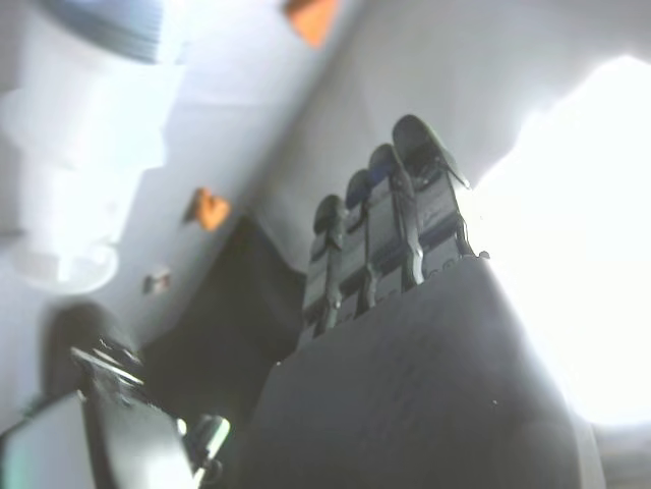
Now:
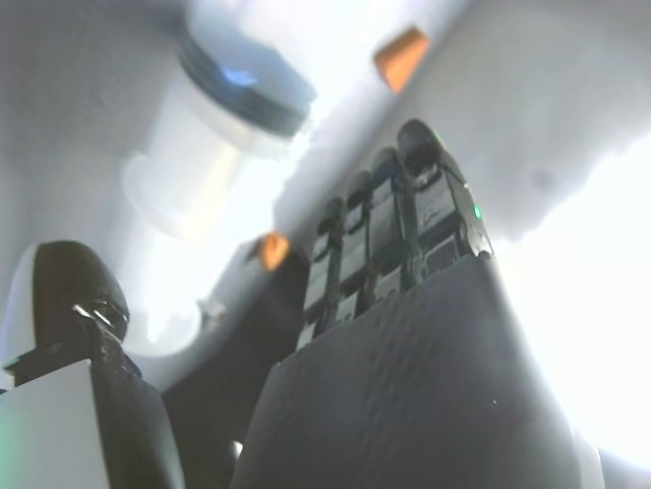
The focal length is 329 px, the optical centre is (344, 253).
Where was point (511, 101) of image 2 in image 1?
[436, 59]
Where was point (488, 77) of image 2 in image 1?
[414, 36]
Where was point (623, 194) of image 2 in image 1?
[544, 150]
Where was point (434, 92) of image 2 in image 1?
[365, 51]
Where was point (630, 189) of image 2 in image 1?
[550, 145]
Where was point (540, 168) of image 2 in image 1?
[468, 127]
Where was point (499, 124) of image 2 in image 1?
[428, 84]
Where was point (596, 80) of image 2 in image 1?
[514, 37]
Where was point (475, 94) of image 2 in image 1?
[403, 53]
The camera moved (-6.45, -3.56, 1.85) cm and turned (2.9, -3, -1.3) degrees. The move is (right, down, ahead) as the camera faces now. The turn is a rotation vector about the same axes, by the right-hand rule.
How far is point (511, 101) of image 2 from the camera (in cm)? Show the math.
Same point in image 1: (436, 59)
Lens distortion: small
Corrected for the turn = (436, 59) rotated by (-2.9, 3, 1.3) degrees = (456, 80)
Disparity in x = 456 - 511 = -55 px
Pixels from centre = 456 - 344 = 112 px
Depth = (focal length * move right - pixels from centre * move ahead) / disparity = (329 * (-6.45) - 112 * 1.85) / (-55) = (-2122.05 - 207.2) / (-55) = -2329.25 / (-55) = 42.4 cm
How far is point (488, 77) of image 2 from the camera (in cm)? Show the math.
Same point in image 1: (414, 36)
Lens distortion: small
Corrected for the turn = (414, 36) rotated by (-2.9, 3, 1.3) degrees = (434, 58)
Disparity in x = 434 - 488 = -54 px
Pixels from centre = 434 - 344 = 90 px
Depth = (focal length * move right - pixels from centre * move ahead) / disparity = (329 * (-6.45) - 90 * 1.85) / (-54) = (-2122.05 - 166.5) / (-54) = -2288.55 / (-54) = 42.4 cm
